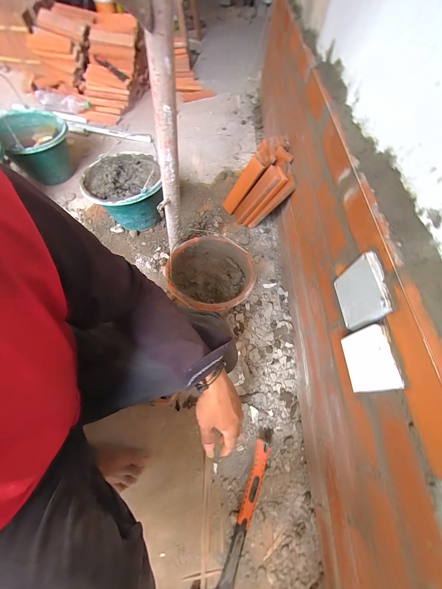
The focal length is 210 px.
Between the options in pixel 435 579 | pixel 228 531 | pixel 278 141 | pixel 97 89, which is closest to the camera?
pixel 435 579

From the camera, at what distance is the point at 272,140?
2.608ft

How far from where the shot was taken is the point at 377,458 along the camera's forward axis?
328mm

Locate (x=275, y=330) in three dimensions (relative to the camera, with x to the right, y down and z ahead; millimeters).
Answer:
(168, 109, 660)

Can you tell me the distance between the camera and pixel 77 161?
101.2cm

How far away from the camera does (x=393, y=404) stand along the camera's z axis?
0.301 meters

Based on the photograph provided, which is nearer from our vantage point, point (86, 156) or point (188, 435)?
point (188, 435)

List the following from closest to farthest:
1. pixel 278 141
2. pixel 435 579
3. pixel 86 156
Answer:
1. pixel 435 579
2. pixel 278 141
3. pixel 86 156

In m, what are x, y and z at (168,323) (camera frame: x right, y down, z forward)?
(-0.085, 0.046, 0.344)

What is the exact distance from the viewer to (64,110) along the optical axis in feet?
3.642

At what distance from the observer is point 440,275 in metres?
0.282

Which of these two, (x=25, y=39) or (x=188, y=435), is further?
(x=25, y=39)

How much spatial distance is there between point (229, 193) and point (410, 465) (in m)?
0.925

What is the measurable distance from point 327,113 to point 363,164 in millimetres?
261

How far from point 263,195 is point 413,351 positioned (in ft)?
2.183

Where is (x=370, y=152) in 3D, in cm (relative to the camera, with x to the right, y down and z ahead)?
(28.9, -27.6, 41.6)

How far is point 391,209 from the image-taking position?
14.06 inches

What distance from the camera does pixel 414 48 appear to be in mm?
668

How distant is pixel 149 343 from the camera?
34.8 cm

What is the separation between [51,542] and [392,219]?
59.8 cm

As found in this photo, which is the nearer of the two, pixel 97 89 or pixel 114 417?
pixel 114 417

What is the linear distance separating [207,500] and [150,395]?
12.01 inches

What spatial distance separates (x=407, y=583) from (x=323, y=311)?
0.399 metres
